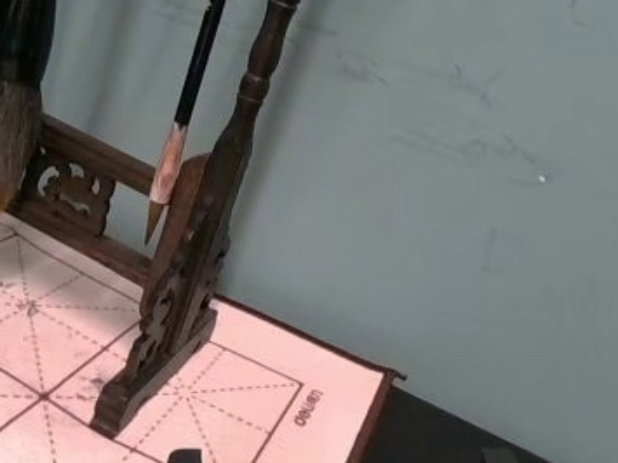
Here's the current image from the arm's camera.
[request] The surface at (32, 154) or the surface at (94, 321), which one's closer?
[reply] surface at (32, 154)
[request] Say the depth of the surface at (328, 442). Give it in inches. Digits only.
[reply] 13.9
[request] What's the range from the camera to the surface at (265, 434)? Give it in inches. Digits only.
[reply] 13.6
[request] Please compute the straight-line distance between the surface at (56, 342) and the surface at (361, 21). Give it in inches. Digits only.
[reply] 9.4
